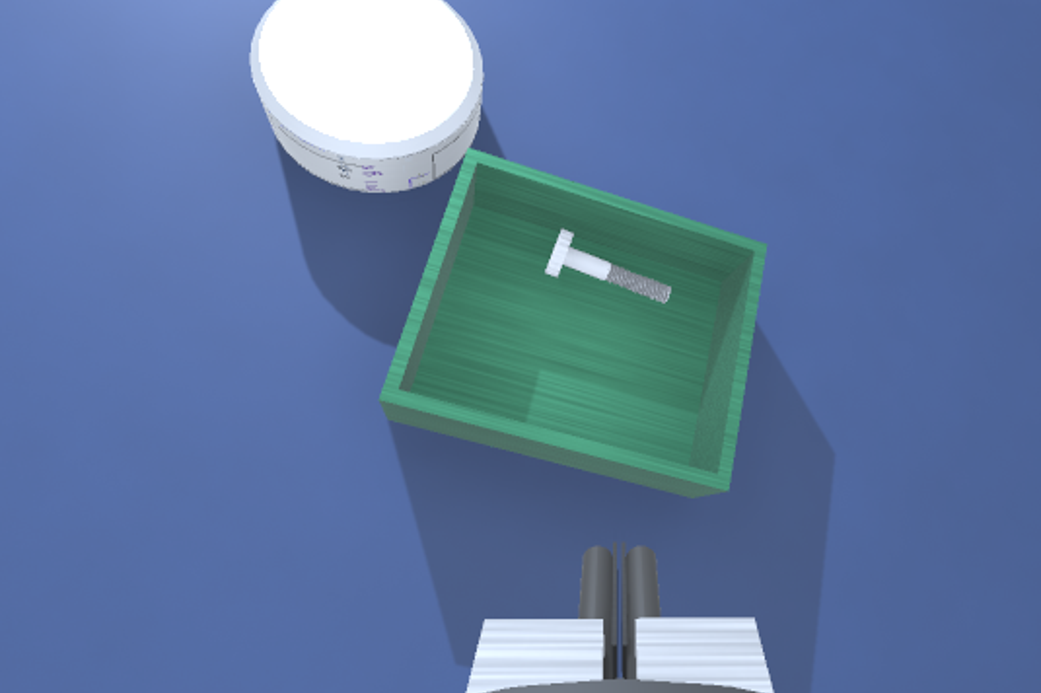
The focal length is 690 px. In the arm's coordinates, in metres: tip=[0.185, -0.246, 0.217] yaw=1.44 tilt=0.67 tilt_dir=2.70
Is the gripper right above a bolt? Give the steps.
Bolt: at (602, 269)
Where the gripper would land if it went straight down: (519, 558)
Gap right in the image ~ 0.028 m
Gap up in the image ~ 0.111 m
Image right, in the arm's axes = (cos(yaw), sin(yaw)) = (cos(1.44), sin(1.44)) = (0.130, 0.991)
Image up, in the arm's axes = (-sin(yaw), cos(yaw)) = (-0.991, 0.130)
Move = gap right * image right + gap up * image up = 0.028 * (0.130, 0.991) + 0.111 * (-0.991, 0.130) = (-0.106, 0.042) m
Goal = tip + move = (0.185, -0.246) + (-0.106, 0.042) = (0.079, -0.204) m
Distance to move = sqrt((-0.106)**2 + 0.042**2) = 0.114 m
Lined up (within 0.02 m)? 0.114 >= 0.02, so no
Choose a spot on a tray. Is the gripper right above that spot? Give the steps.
Tray: at (580, 331)
Where the gripper would land if it went straight down: (519, 558)
Gap right in the image ~ 0.022 m
Gap up in the image ~ 0.088 m
Image right, in the arm's axes = (cos(yaw), sin(yaw)) = (cos(1.44), sin(1.44)) = (0.130, 0.991)
Image up, in the arm's axes = (-sin(yaw), cos(yaw)) = (-0.991, 0.130)
Move = gap right * image right + gap up * image up = 0.022 * (0.130, 0.991) + 0.088 * (-0.991, 0.130) = (-0.084, 0.033) m
Goal = tip + move = (0.185, -0.246) + (-0.084, 0.033) = (0.101, -0.213) m
Distance to move = sqrt((-0.084)**2 + 0.033**2) = 0.090 m
Lined up (within 0.02 m)? 0.090 >= 0.02, so no
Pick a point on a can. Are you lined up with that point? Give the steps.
Can: at (368, 80)
Where the gripper would land if it went straight down: (519, 558)
Gap right in the image ~ -0.066 m
Gap up in the image ~ 0.171 m
Image right, in the arm's axes = (cos(yaw), sin(yaw)) = (cos(1.44), sin(1.44)) = (0.130, 0.991)
Image up, in the arm's axes = (-sin(yaw), cos(yaw)) = (-0.991, 0.130)
Move = gap right * image right + gap up * image up = -0.066 * (0.130, 0.991) + 0.171 * (-0.991, 0.130) = (-0.178, -0.043) m
Goal = tip + move = (0.185, -0.246) + (-0.178, -0.043) = (0.007, -0.289) m
Distance to move = sqrt((-0.178)**2 + (-0.043)**2) = 0.183 m
Lined up (within 0.02 m)? 0.183 >= 0.02, so no
